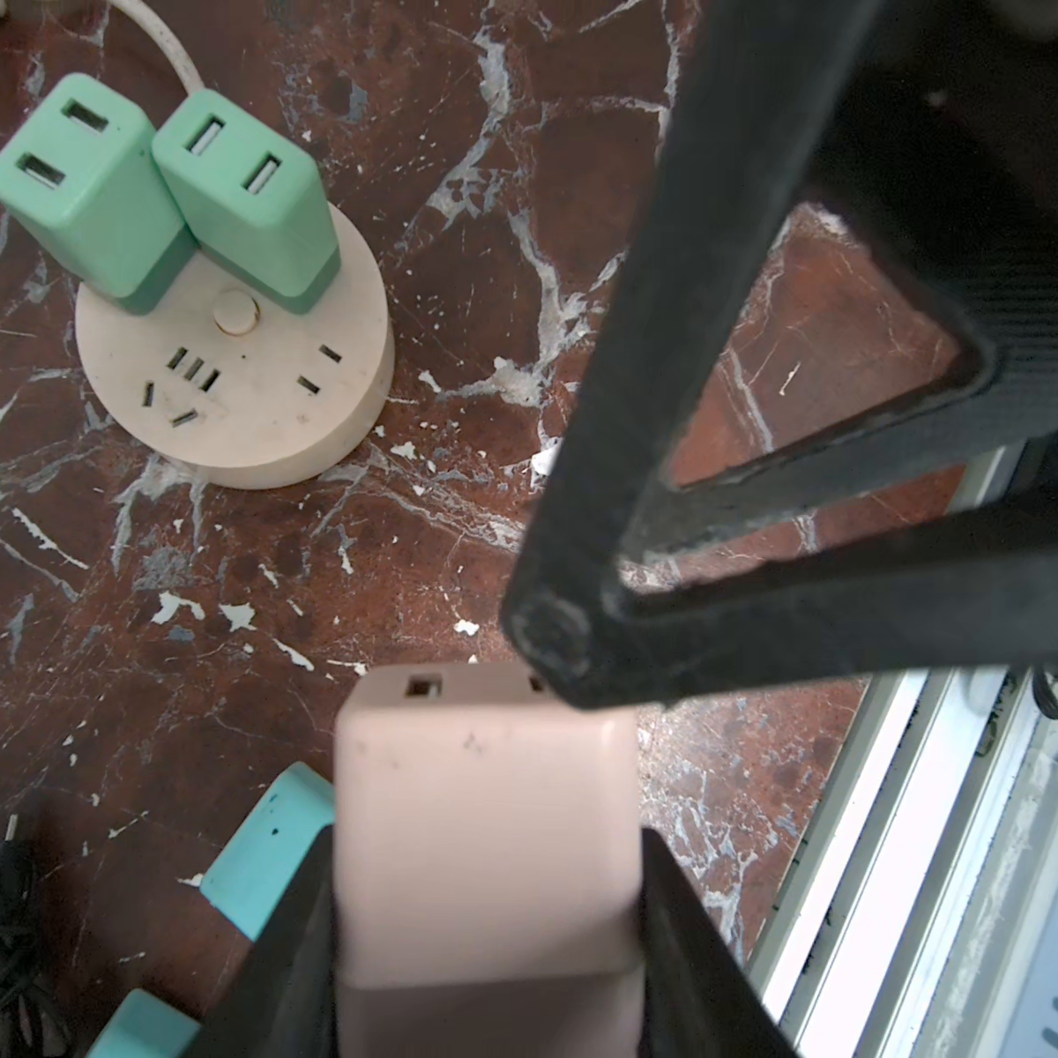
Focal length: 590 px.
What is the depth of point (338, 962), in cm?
7.6
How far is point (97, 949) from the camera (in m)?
0.193
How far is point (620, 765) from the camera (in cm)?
7.6
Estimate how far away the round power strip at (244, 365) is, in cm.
18.7
